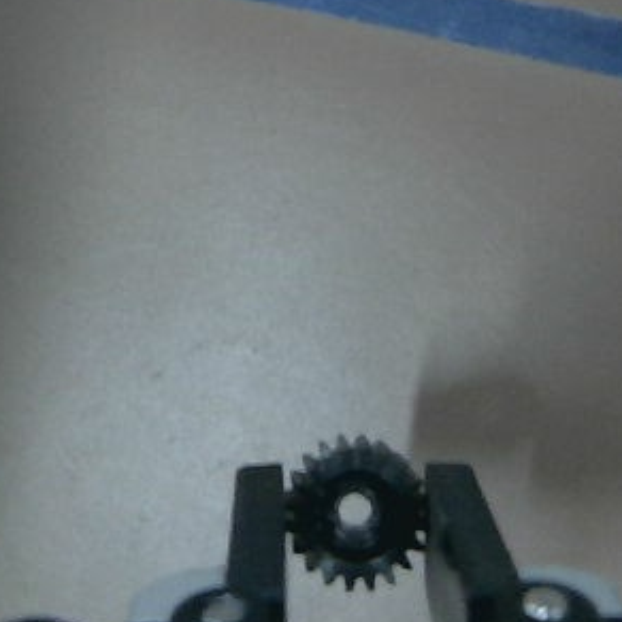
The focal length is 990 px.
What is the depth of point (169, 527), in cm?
20.1
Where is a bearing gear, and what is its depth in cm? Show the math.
Location: (354, 503)
Edges: (356, 437), (356, 580)
Apparent size = 580 - 437 = 143 px
Actual size ≈ 2.2 cm
Distance from the camera = focal length · actual size / apparent size = 990 · 2.2 / 143 = 15.2 cm
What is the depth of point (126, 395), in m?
0.20
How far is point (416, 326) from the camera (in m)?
0.18
